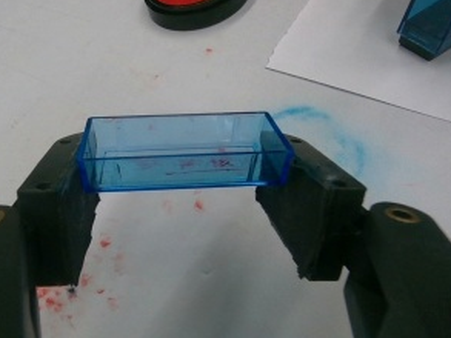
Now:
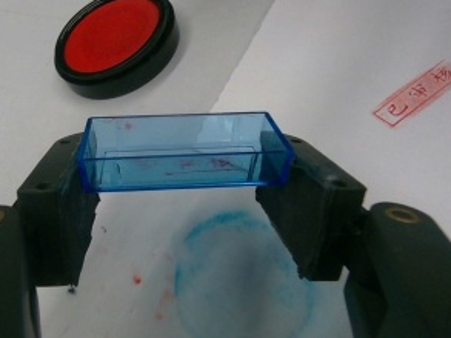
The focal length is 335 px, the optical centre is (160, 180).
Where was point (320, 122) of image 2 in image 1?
[364, 48]
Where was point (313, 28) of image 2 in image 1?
out of view
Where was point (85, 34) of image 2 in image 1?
out of view
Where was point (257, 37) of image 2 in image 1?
out of view
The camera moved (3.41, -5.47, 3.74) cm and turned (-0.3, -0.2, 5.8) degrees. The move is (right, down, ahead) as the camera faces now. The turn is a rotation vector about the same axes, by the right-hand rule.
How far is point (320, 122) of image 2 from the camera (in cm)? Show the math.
In image 1: (364, 48)
Lens distortion: small
Corrected for the turn = (364, 48) rotated by (0.3, 0.2, -5.8) degrees = (352, 26)
Parallax in y = 26 - 122 = -96 px
Pixels from centre = 26 - 180 = -154 px
Depth = (focal length * move down - pixels from centre * move ahead) / parallax = (335 * (-5.47) - (-154) * 3.74) / (-96) = (-1832.45 - (-575.96)) / (-96) = -1256.49 / (-96) = 13.1 cm
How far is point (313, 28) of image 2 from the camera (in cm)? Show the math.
In image 1: out of view, so can't triangulate
Depth: about 14.9 cm
